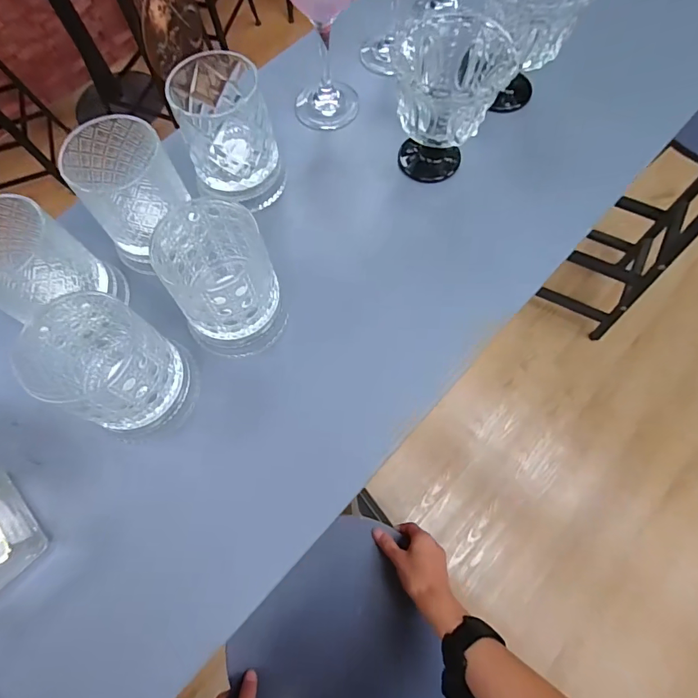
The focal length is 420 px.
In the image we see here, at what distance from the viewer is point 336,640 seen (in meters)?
0.608

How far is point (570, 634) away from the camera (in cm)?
112.6

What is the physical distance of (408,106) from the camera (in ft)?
1.192

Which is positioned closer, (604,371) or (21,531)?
(21,531)

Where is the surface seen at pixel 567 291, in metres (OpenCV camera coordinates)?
(0.718, -0.192, 1.429)

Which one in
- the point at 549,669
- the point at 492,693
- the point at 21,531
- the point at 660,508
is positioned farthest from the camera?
the point at 660,508

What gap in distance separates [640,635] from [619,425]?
1.782 feet

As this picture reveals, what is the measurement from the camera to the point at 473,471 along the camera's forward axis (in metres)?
1.224

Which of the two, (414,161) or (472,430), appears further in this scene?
(472,430)

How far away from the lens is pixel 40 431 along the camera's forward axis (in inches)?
12.88

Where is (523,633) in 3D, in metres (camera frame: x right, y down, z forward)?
(0.441, 0.729, 1.099)

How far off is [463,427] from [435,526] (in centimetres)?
29.2

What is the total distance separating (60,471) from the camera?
0.316 meters

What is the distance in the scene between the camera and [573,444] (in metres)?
1.262

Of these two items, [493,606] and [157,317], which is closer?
[157,317]

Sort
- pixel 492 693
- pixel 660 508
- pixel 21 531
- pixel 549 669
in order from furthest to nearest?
pixel 660 508
pixel 549 669
pixel 492 693
pixel 21 531

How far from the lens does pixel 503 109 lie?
1.506 feet

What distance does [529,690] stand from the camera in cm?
33.8

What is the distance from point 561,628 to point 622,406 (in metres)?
0.640

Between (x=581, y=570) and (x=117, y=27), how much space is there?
291.0cm

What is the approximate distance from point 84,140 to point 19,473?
26.7cm

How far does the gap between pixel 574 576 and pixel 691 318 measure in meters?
0.855

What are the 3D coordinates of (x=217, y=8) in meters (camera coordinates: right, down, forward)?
(-0.578, -1.475, 1.763)
